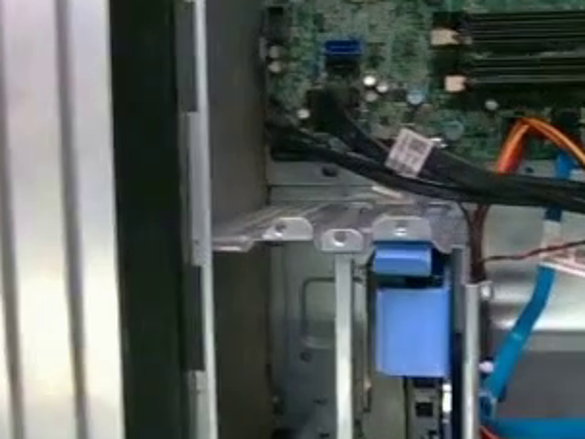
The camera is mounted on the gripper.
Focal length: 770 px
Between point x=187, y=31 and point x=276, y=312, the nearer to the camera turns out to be point x=187, y=31.
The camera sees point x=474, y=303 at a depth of 23.1 cm.
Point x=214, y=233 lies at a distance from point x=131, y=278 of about 3.2 cm.
